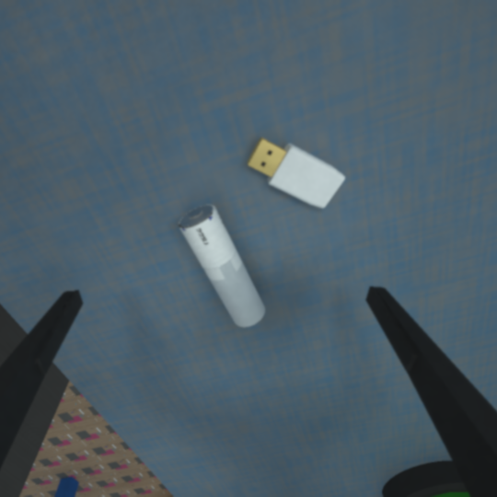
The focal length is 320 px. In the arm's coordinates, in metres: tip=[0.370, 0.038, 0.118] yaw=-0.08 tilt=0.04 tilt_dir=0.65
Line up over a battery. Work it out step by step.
Battery: pixel (222, 264)
Where the gripper would land: (221, 258)
Gap right in the image ≈ 0.000 m
Gap up in the image ≈ -0.003 m
Image right, in the arm's axes = (cos(yaw), sin(yaw)) = (cos(-0.08), sin(-0.08)) = (0.997, -0.080)
Image up, in the arm's axes = (-sin(yaw), cos(yaw)) = (0.080, 0.997)
Move = gap right × image right + gap up × image up = 0.000 × (0.997, -0.080) + (-0.003) × (0.080, 0.997) = (0.000, -0.003) m
Goal = tip + move = (0.370, 0.038) + (0.000, -0.003) = (0.370, 0.035) m
Distance to move = √(0.000² + (-0.003)²) = 0.003 m
Lined up before moving (within 0.02 m)? 0.003 < 0.02, so yes
